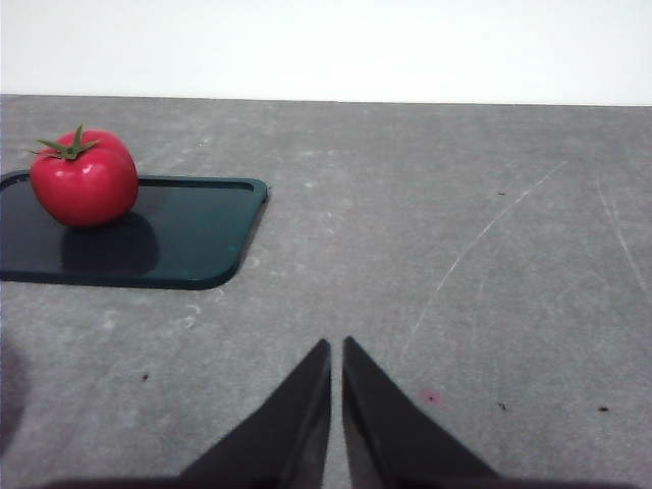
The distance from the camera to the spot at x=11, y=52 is 26.5 inches.
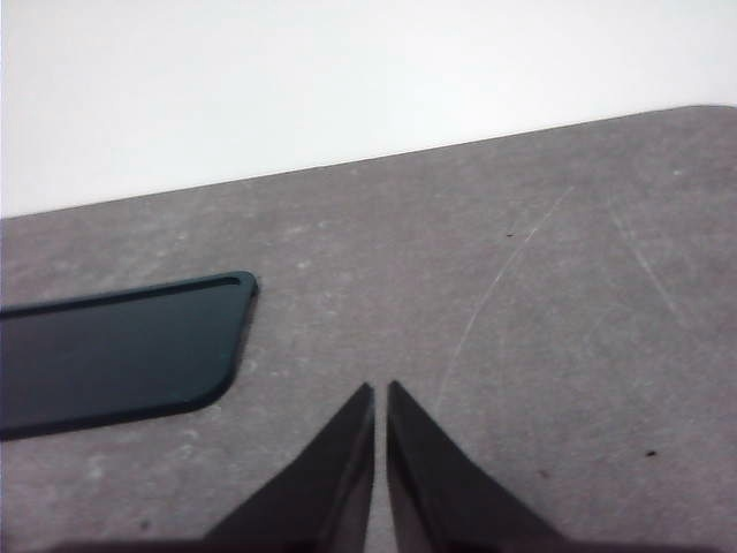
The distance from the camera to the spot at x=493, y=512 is 2.8 inches.
